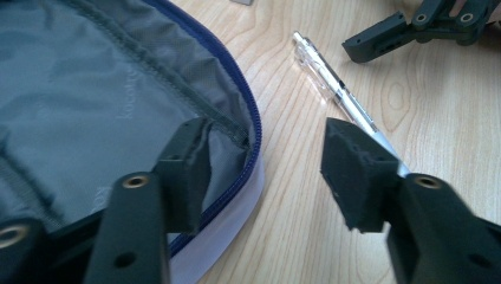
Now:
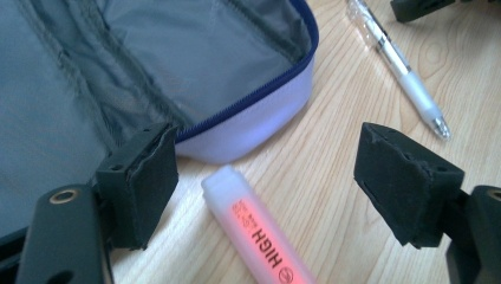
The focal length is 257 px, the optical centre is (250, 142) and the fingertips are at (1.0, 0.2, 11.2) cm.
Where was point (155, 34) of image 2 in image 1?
[53, 128]
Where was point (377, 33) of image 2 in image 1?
[333, 84]
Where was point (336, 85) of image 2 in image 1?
[293, 159]
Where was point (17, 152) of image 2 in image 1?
out of view
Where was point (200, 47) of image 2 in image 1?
[116, 138]
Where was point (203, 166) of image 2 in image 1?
out of view
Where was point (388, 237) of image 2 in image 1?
out of view
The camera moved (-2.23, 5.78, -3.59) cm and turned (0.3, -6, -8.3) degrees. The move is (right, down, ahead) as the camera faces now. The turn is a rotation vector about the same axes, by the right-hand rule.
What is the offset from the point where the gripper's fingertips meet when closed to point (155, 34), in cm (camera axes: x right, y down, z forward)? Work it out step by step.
Match in image 1: (53, 128)
Lens distortion: small
With the camera's turn undone = (53, 128) rotated by (-0.3, 6, 8.3) degrees = (96, 106)
Parallax in y = 106 − 34 = 72 px
Pixels from centre = 106 − 142 = -36 px
Depth = (focal length × move down − pixels from centre × move ahead) ÷ parallax = (257 × 5.78 − (-36) × (-3.59)) ÷ 72 = (1485.46 − 129.24) ÷ 72 = 1356.22 ÷ 72 = 18.8 cm
Right of the camera = (x − centre x) × depth ÷ focal length = (155 − 250) × 18.8 ÷ 257 = -6.9 cm
Down from the camera = (y − centre y) × depth ÷ focal length = (34 − 142) × 18.8 ÷ 257 = -7.9 cm
Offset = (right, down, depth) − fingertips = (-6.9, -7.9, 18.8) − (1.0, 0.2, 11.2) = (-7.9, -8.1, 7.6) cm
Between the fingers? no
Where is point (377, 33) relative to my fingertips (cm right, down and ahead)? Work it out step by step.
Match in image 1: (333, 84)
Lens distortion: small
With the camera's turn undone = (333, 84) rotated by (-0.3, 6, 8.3) degrees = (372, 98)
Parallax in y = 98 − 33 = 65 px
Pixels from centre = 98 − 142 = -44 px
Depth = (focal length × move down − pixels from centre × move ahead) ÷ parallax = (257 × 5.78 − (-44) × (-3.59)) ÷ 65 = (1485.46 − 157.96) ÷ 65 = 1327.5 ÷ 65 = 20.4 cm
Right of the camera = (x − centre x) × depth ÷ focal length = (377 − 250) × 20.4 ÷ 257 = 10.1 cm
Down from the camera = (y − centre y) × depth ÷ focal length = (33 − 142) × 20.4 ÷ 257 = -8.7 cm
Offset = (right, down, depth) − fingertips = (10.1, -8.7, 20.4) − (1.0, 0.2, 11.2) = (9.1, -8.9, 9.2) cm
Between the fingers? no
